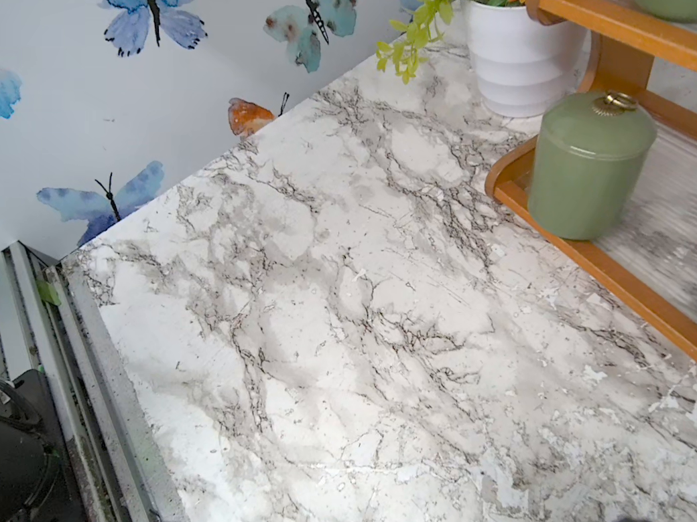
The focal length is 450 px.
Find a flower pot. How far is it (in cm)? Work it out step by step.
Position in the image: (526, 53)
Edges: (470, 57), (574, 67)
Size in pixels = √((574 − 470)² + (67 − 57)²) = 104 px
Real size ≈ 10.0 cm
Distance = focal length × real size ÷ size in pixels = 450 × 10.0 ÷ 104 = 43.3 cm
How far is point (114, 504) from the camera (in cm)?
34.0
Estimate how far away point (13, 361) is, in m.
0.421
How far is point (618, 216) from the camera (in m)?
0.337
